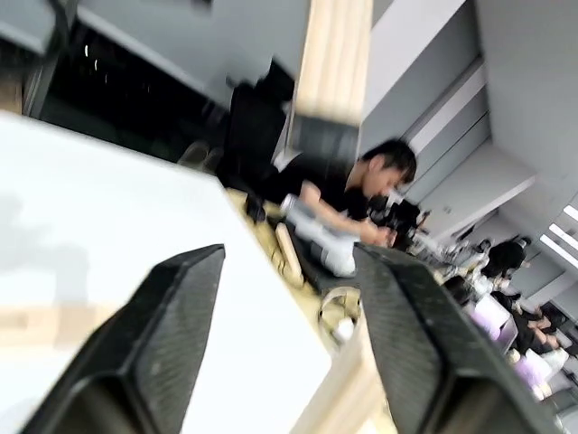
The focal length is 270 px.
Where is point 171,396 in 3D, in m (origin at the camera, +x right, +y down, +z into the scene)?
(-0.027, 0.037, 0.063)

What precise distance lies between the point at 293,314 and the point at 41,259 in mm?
367

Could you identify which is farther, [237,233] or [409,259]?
[237,233]

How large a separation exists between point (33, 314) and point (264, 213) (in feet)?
1.76

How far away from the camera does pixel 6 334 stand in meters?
0.22

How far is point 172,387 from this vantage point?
0.06 meters

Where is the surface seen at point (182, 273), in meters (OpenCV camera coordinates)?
(-0.027, 0.010, 0.071)

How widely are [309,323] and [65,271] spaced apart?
1.277 ft

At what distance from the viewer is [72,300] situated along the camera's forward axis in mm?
279

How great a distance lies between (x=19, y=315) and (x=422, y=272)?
0.33 metres

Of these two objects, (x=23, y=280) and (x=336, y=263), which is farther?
(x=336, y=263)

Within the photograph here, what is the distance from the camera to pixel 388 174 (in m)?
1.10

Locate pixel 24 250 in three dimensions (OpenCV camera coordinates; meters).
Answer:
(-0.277, 0.019, 0.285)

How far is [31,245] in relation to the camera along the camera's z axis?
29.4cm

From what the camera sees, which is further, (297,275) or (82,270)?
(297,275)

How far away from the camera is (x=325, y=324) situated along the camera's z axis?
555 millimetres

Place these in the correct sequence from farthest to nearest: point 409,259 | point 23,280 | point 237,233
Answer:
point 237,233
point 23,280
point 409,259

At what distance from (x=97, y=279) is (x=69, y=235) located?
7.2cm

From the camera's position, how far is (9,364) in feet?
0.69

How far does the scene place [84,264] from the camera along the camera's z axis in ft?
1.04

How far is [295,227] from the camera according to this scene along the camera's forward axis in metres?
0.75

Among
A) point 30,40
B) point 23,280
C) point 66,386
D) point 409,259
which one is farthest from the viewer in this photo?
point 30,40

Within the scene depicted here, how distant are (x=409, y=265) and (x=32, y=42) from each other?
1.55 m
